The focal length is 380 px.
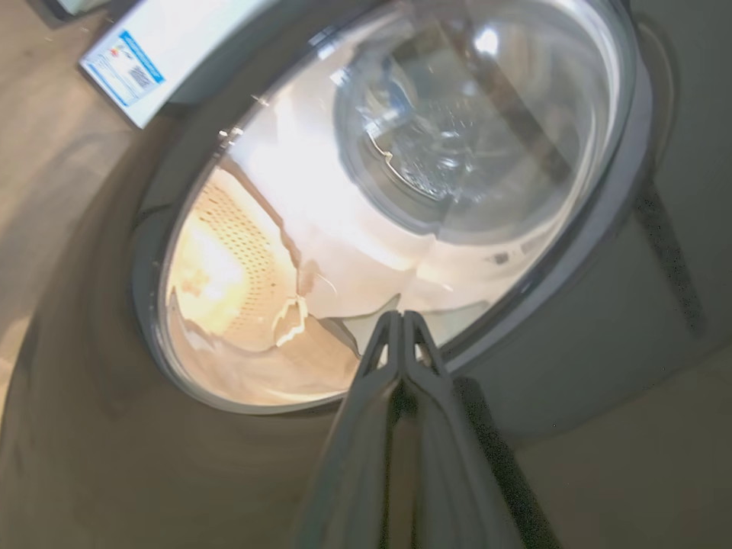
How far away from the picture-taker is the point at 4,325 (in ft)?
1.48

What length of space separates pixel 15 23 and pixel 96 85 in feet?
0.36

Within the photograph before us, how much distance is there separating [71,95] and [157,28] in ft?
0.66

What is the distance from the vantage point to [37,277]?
48.3 centimetres

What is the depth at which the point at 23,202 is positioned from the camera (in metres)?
0.48

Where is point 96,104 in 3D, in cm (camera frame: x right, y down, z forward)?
(-39.0, -24.7, 55.7)

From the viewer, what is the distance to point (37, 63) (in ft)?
1.65

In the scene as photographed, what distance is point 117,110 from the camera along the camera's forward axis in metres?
0.57

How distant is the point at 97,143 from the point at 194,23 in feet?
0.85

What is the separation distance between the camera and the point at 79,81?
1.777 feet

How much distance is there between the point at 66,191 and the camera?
0.52 metres

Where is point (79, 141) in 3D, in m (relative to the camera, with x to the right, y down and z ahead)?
(-0.396, -0.185, 0.535)

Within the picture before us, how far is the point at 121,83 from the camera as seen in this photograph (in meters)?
0.52

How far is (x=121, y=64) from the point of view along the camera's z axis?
48.9 cm

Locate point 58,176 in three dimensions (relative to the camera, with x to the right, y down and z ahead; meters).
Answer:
(-0.404, -0.129, 0.511)
